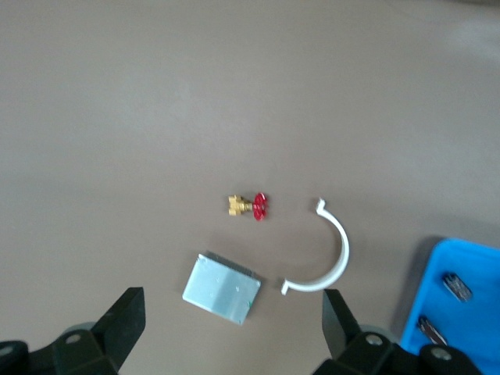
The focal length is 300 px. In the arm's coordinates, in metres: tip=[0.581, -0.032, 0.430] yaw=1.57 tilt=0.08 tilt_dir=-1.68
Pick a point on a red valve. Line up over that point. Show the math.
Red valve: pixel (259, 205)
Where the gripper would land: (265, 206)
Gap right in the image ≈ -0.010 m
Gap up in the image ≈ 0.005 m
Image right, in the arm's axes = (cos(yaw), sin(yaw)) = (cos(1.57), sin(1.57)) = (0.001, 1.000)
Image up, in the arm's axes = (-sin(yaw), cos(yaw)) = (-1.000, 0.001)
Move = gap right × image right + gap up × image up = -0.010 × (0.001, 1.000) + 0.005 × (-1.000, 0.001) = (-0.005, -0.010) m
Goal = tip + move = (0.581, -0.032) + (-0.005, -0.010) = (0.576, -0.042) m
Length of the move = √((-0.005)² + (-0.010)²) = 0.011 m
Lined up before moving (within 0.02 m)? 0.011 < 0.02, so yes
